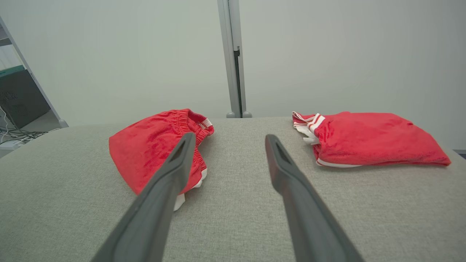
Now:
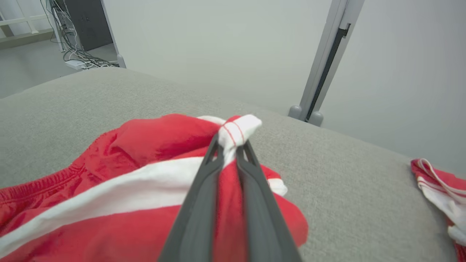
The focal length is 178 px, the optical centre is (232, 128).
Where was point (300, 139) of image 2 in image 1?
[222, 127]
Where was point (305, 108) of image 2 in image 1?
[236, 112]
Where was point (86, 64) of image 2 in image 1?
[23, 142]
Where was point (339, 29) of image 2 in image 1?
[234, 51]
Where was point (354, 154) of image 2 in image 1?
[258, 124]
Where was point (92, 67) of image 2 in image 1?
[31, 142]
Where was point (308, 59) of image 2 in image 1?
[223, 76]
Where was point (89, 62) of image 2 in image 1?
[26, 139]
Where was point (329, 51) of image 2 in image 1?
[235, 67]
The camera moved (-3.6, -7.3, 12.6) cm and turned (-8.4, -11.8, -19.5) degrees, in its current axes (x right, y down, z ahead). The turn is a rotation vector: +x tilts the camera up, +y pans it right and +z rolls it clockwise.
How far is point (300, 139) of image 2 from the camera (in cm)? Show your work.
In image 1: (222, 127)
Lens distortion: small
Corrected for the turn = (222, 127) rotated by (8.4, 11.8, 19.5) degrees = (264, 104)
Disparity in x = 264 − 300 = -36 px
Pixels from centre = 264 − 232 = 32 px
Depth = (focal length × move right − pixels from centre × move ahead) / disparity = (178 × (-3.6) − 32 × 12.6) / (-36) = (-640.8 − 403.2) / (-36) = -1044 / (-36) = 29.0 cm
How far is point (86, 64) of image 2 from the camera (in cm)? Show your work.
In image 1: (23, 142)
Lens distortion: too large to triangulate
Depth by eye ≈ 148.5 cm
